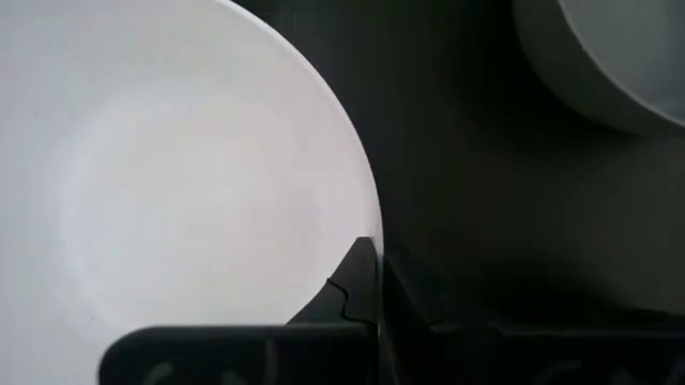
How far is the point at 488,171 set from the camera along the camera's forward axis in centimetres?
18.0

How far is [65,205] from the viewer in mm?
138

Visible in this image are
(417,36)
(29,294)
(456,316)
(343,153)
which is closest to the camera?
(456,316)

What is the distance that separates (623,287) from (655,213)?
1.67 inches

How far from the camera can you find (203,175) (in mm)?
139

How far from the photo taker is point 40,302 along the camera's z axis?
0.135 metres

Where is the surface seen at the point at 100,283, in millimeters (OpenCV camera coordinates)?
(-102, 37, 143)

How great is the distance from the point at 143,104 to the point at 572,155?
20.2cm

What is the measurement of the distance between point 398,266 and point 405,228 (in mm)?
101

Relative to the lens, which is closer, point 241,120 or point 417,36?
point 241,120

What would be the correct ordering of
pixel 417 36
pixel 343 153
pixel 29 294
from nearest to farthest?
pixel 343 153 < pixel 29 294 < pixel 417 36

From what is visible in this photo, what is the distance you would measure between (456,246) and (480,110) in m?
0.072

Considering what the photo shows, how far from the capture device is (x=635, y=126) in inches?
5.72

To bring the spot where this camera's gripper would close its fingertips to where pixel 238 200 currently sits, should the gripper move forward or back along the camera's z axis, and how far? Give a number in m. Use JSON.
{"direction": "forward", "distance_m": 0.029}

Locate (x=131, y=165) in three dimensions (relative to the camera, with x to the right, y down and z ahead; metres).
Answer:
(-0.087, -0.012, 0.139)

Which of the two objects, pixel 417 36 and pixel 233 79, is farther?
pixel 417 36

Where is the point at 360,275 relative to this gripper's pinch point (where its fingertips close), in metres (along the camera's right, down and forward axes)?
(-0.007, -0.001, -0.031)

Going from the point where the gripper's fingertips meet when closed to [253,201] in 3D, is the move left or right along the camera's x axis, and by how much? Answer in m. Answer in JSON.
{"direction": "left", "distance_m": 0.047}

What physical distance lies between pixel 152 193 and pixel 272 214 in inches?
2.01

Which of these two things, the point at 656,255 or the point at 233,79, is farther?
the point at 656,255

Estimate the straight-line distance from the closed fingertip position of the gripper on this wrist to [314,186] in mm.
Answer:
35

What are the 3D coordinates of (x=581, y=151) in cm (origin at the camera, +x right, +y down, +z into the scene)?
(12.4, -2.3, 17.9)

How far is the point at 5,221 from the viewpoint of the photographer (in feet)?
0.430

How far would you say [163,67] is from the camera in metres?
0.125

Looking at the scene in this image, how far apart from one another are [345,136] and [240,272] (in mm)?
72

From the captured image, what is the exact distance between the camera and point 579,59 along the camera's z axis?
0.437 ft

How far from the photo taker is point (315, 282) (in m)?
0.133
